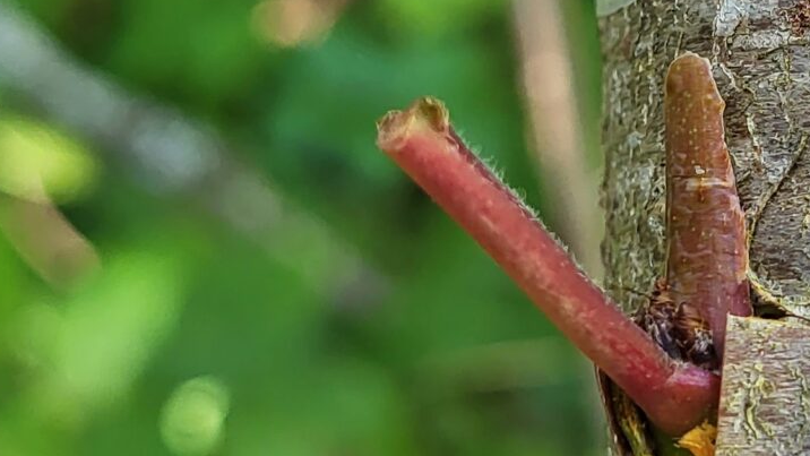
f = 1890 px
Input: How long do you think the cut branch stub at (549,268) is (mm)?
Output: 17 mm
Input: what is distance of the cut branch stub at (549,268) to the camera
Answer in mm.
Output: 74 mm
